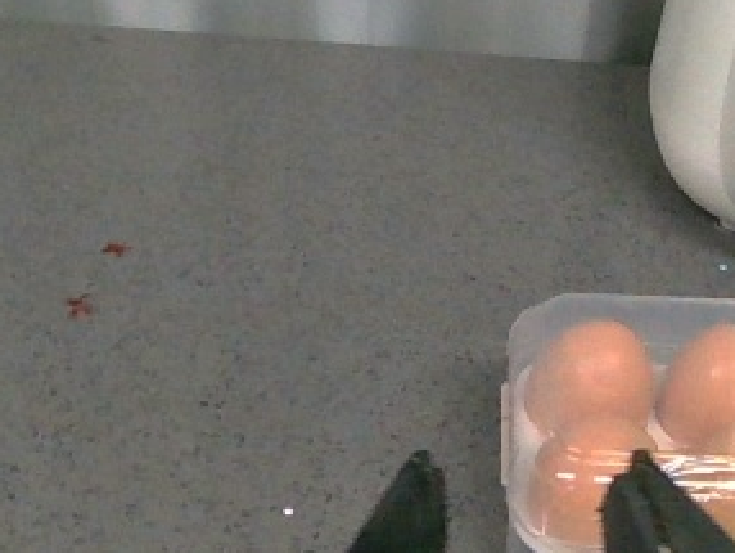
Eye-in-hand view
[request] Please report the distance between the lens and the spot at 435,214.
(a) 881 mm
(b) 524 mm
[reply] (b) 524 mm
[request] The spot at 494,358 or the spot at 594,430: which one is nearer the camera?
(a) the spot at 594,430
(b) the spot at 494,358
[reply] (a) the spot at 594,430
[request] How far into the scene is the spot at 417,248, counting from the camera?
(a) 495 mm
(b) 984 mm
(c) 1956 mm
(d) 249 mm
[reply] (a) 495 mm
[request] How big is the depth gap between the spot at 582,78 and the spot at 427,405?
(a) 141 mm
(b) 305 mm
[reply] (b) 305 mm
